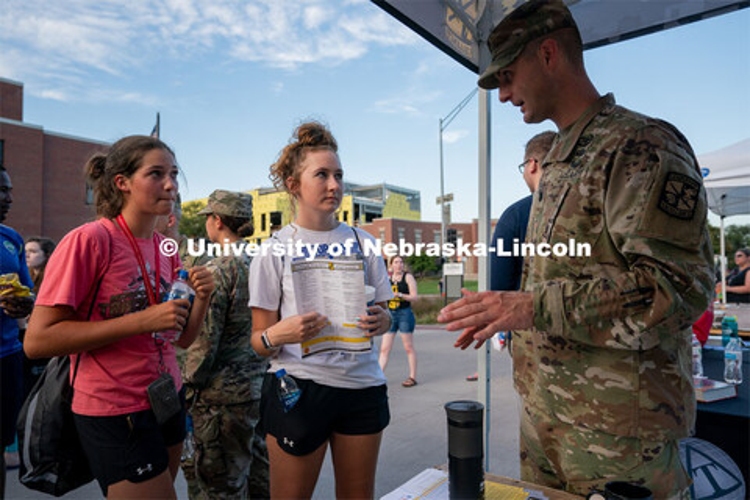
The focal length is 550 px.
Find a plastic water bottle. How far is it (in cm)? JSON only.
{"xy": [175, 294], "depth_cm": 124.4}
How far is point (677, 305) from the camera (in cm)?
87.0
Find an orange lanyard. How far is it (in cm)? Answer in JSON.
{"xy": [142, 261], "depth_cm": 129.7}
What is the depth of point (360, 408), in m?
1.289
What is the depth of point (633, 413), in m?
0.969
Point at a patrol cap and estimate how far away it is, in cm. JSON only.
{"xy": [228, 203], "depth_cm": 197.2}
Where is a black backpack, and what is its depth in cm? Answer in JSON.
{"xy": [53, 424], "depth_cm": 118.1}
